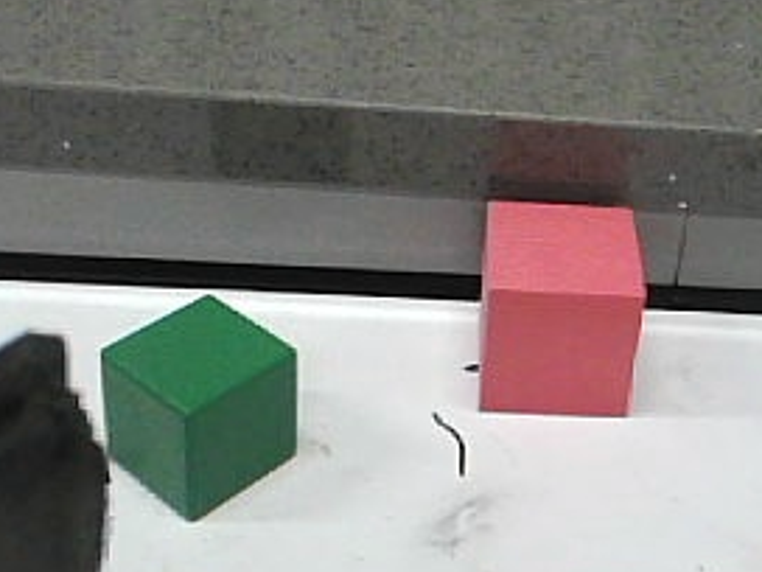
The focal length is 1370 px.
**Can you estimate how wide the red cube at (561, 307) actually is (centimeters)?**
roughly 5.8 centimeters

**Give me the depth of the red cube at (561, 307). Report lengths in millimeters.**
roughly 510 millimeters

